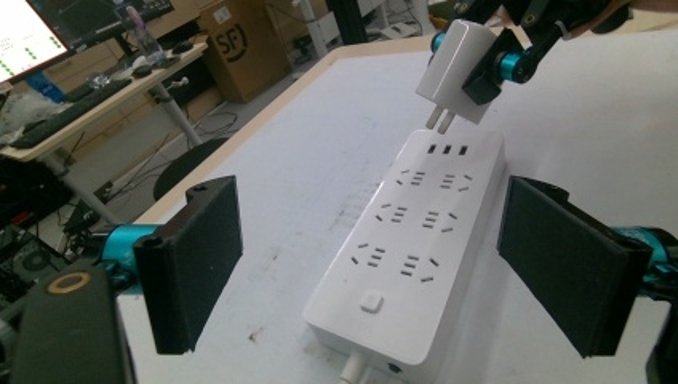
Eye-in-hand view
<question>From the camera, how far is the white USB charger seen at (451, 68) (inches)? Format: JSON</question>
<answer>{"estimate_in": 8.1}</answer>
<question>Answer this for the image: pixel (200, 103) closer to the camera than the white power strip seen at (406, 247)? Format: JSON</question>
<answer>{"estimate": false}</answer>
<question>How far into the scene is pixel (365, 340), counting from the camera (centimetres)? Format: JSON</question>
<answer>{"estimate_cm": 20.3}</answer>
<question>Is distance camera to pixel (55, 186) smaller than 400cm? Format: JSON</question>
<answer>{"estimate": true}</answer>
